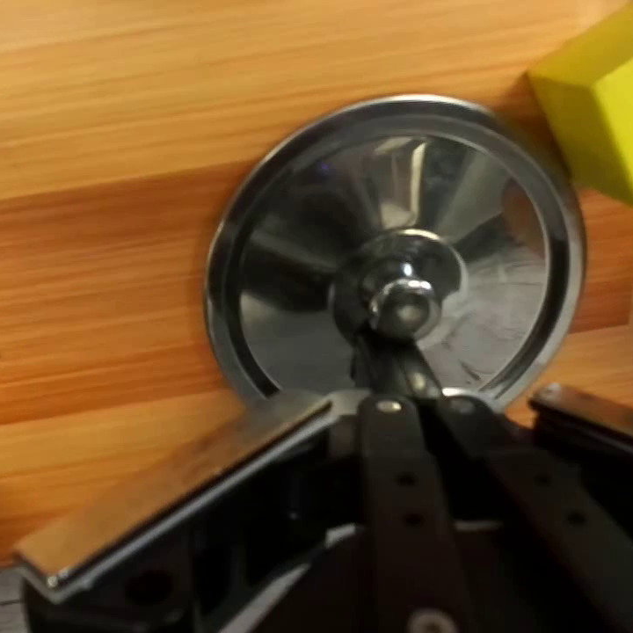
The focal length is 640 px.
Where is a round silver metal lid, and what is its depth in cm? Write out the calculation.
Location: (401, 227)
Edge pixels: (212, 244), (583, 255)
Size in the image = √((583 − 212)² + (255 − 244)²) = 371 px
Physical size ≈ 9.0 cm
Depth = focal length × physical size ÷ size in the image = 640 × 9.0 ÷ 371 = 15.5 cm
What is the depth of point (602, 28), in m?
0.134
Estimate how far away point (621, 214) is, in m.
0.159
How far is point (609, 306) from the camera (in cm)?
16.9
